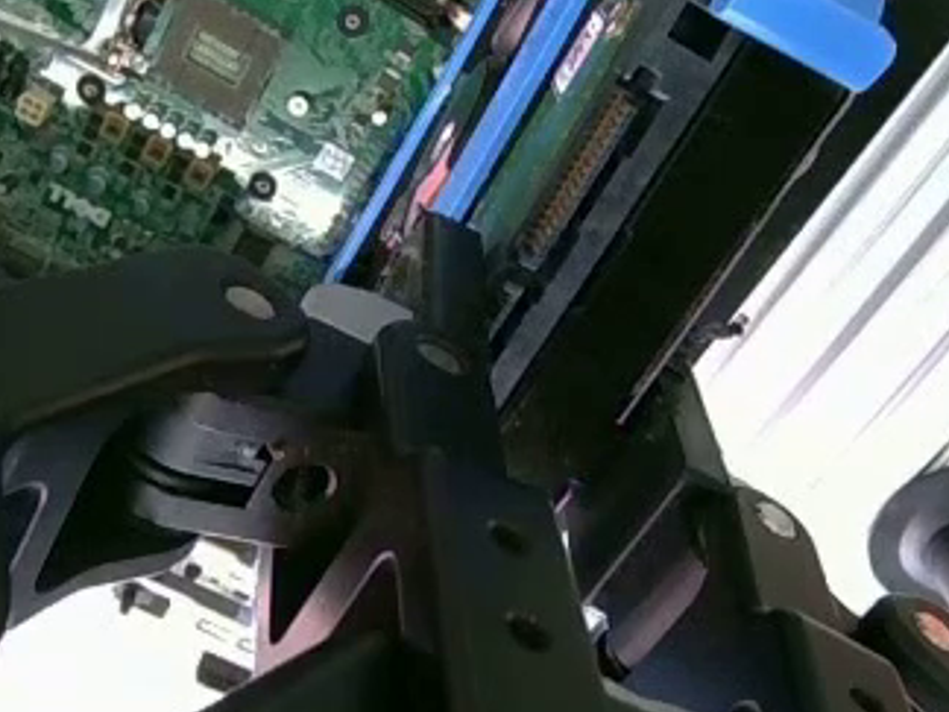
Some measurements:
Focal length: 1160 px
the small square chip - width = 0.041 m.
